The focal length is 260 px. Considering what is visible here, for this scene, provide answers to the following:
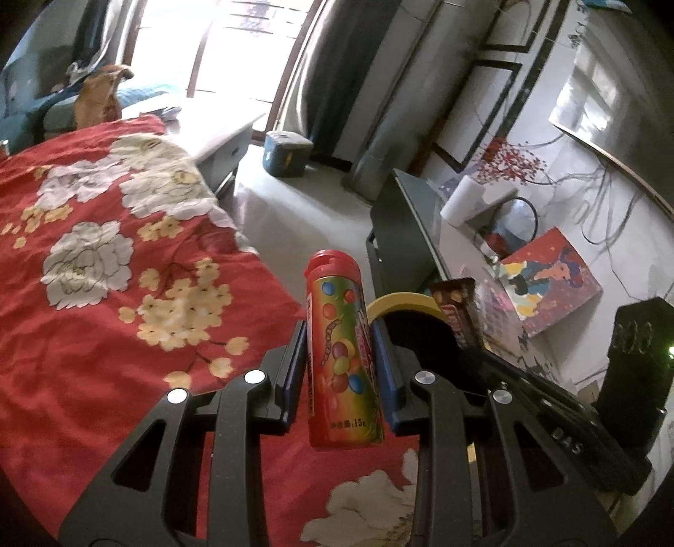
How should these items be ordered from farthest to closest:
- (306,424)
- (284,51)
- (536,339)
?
(284,51) > (536,339) > (306,424)

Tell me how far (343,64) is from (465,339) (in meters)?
1.816

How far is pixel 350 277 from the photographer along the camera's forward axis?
0.124 m

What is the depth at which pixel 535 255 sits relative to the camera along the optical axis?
2.268ft

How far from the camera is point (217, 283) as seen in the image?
203mm

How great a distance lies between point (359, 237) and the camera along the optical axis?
4.699 feet

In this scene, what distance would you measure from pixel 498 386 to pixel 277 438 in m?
0.141

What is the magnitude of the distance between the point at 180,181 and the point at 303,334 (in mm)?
278

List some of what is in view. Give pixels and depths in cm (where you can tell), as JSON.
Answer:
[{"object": "painting", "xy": [547, 286], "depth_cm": 61.0}, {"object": "red-capped candy tube", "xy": [341, 358], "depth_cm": 9.8}, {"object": "wrapper", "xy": [456, 314], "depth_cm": 15.2}, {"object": "blue box", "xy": [289, 153], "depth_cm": 149.3}, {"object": "red flowered blanket", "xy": [105, 294]}]

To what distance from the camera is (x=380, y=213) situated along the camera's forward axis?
121.9cm

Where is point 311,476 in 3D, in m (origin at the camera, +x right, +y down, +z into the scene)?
(-0.016, 0.130, 0.122)

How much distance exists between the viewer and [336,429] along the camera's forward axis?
0.271ft

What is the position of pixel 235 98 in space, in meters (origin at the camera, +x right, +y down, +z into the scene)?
(-0.868, -1.455, 1.749)

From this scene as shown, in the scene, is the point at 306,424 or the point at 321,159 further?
the point at 321,159

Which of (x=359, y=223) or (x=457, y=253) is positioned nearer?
(x=457, y=253)

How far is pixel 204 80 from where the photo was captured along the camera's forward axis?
1570 millimetres

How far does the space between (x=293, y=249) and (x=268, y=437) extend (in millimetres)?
1080

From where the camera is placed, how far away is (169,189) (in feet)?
0.820
